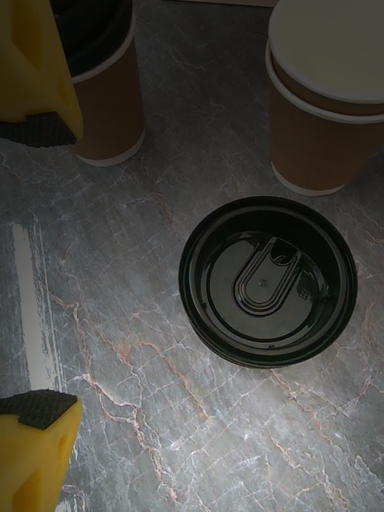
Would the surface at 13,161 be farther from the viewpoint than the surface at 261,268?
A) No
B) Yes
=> B
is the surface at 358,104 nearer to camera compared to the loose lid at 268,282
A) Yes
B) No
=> A
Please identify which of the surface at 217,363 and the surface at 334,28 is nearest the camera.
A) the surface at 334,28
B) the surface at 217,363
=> A
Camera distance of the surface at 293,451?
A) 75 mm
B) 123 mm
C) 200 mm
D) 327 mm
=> C
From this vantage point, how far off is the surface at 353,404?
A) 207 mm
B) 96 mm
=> A
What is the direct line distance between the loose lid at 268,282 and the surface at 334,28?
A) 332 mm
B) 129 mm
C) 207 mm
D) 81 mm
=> B
